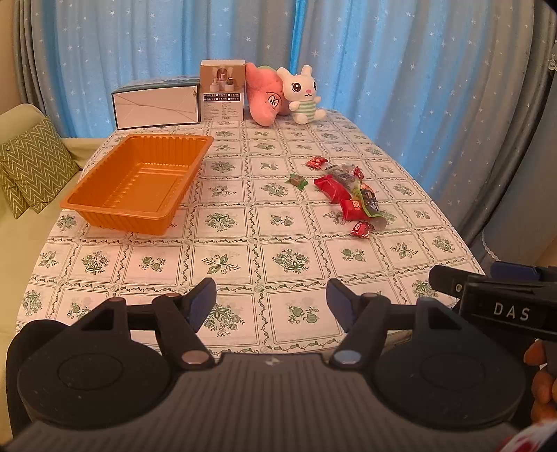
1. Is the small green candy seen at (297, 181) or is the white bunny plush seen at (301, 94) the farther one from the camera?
The white bunny plush, by depth.
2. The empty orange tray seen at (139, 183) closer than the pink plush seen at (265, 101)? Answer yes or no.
Yes.
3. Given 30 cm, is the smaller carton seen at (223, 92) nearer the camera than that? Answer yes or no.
No.
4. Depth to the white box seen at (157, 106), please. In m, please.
Estimated at 0.659 m.
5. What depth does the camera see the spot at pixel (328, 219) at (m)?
The depth is 0.447 m.
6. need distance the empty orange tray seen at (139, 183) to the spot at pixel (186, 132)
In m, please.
0.253 m or so.
